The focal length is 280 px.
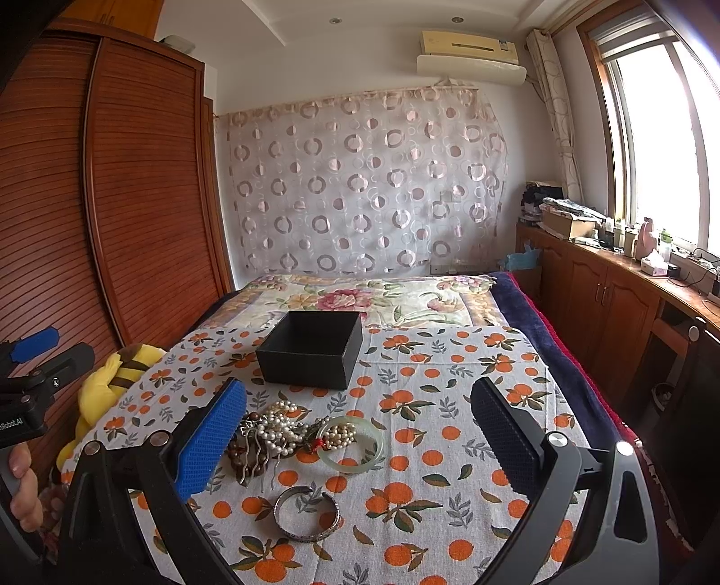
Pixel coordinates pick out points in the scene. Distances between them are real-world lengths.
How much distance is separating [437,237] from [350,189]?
0.78m

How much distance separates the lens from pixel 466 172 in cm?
184.9

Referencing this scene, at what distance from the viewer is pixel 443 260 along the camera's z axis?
2158mm

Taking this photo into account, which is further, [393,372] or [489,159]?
[489,159]

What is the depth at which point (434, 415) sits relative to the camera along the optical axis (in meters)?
0.30

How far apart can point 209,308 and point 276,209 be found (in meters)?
1.19

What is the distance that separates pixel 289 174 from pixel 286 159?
0.13 meters

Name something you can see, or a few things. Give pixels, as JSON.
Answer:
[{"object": "black box", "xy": [311, 349]}, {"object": "silver cuff bracelet", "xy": [306, 513]}, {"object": "pale green jade bangle", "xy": [353, 446]}]

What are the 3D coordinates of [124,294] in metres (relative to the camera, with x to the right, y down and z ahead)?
(-0.846, -0.034, 0.741)

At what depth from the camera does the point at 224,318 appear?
1.08m

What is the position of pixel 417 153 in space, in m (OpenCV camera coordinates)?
(0.454, -1.135, 1.855)

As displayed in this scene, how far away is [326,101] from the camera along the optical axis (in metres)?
1.75

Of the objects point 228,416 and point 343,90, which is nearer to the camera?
point 228,416

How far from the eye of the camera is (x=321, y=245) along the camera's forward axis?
2.23 metres

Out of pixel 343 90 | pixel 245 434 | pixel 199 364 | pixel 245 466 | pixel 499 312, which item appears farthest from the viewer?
pixel 343 90

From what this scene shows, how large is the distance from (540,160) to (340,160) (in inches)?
65.62

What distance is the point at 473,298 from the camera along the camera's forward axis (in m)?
1.22

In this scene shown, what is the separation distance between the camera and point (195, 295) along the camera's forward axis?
1.20 metres
